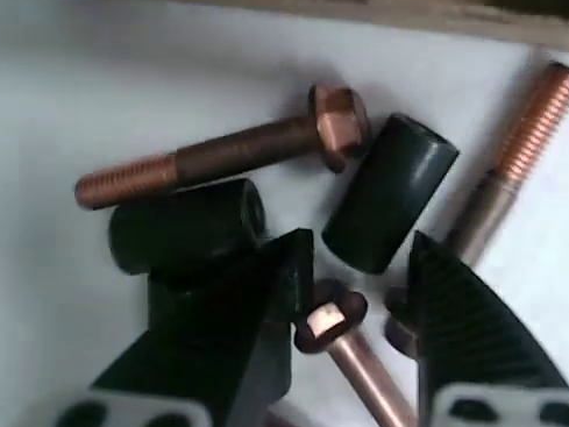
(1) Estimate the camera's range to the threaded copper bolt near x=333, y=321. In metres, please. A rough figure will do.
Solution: 0.13 metres
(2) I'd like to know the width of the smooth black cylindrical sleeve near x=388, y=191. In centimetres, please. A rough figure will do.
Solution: 2 centimetres
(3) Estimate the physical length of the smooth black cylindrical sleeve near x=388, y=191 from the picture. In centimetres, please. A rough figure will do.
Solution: 4 centimetres
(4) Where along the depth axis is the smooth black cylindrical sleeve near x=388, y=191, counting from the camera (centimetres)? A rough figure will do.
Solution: 12 centimetres
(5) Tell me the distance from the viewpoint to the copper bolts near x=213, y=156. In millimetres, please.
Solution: 134 millimetres
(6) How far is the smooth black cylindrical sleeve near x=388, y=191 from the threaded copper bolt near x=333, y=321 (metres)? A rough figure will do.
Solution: 0.04 metres
